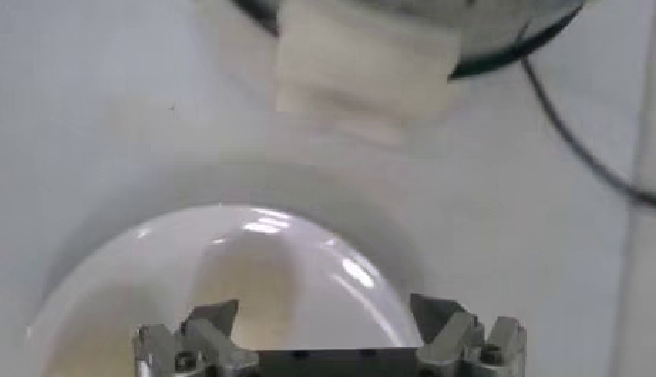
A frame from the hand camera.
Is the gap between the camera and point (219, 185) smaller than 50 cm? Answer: Yes.
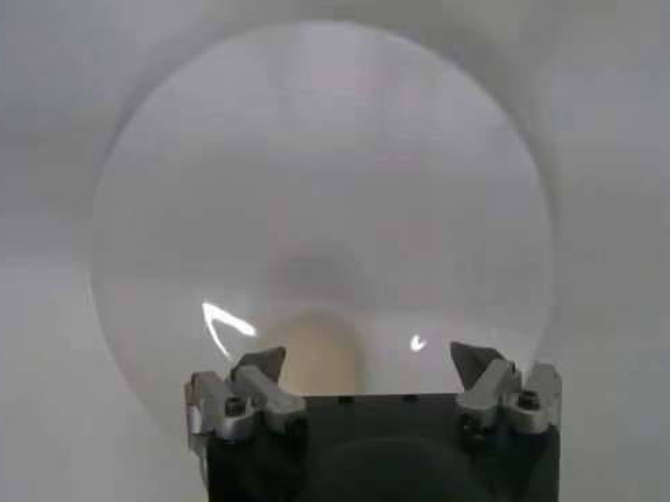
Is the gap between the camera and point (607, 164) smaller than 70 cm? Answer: Yes.
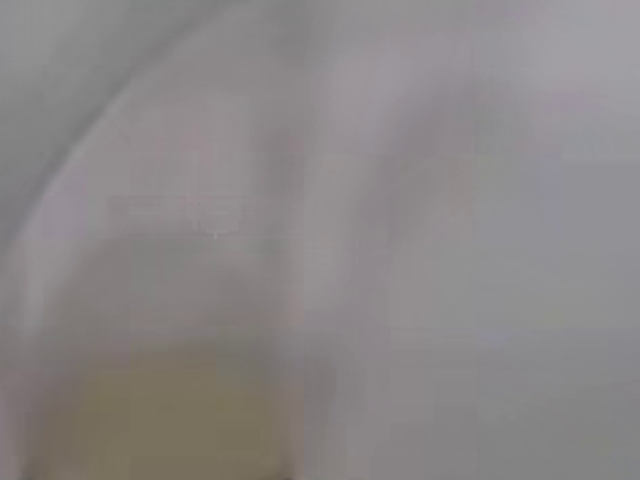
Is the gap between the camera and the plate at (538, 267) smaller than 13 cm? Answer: No.
